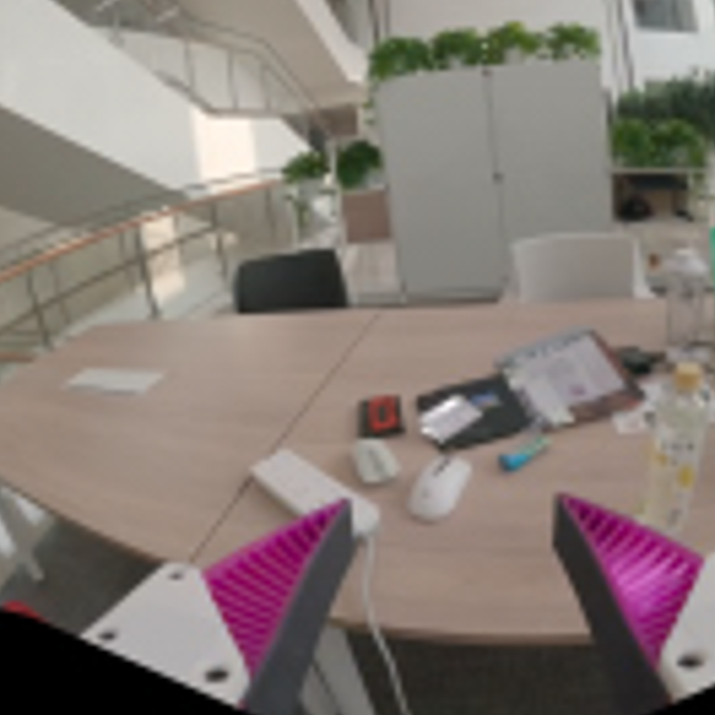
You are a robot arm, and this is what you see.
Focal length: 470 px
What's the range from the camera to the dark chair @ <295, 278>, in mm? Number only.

1887

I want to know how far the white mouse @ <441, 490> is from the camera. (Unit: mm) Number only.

612

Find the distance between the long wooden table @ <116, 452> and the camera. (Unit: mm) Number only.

907

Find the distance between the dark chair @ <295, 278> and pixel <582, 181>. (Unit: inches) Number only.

83.9

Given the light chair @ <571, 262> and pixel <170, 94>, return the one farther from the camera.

pixel <170, 94>

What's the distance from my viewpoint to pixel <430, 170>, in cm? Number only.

306.5

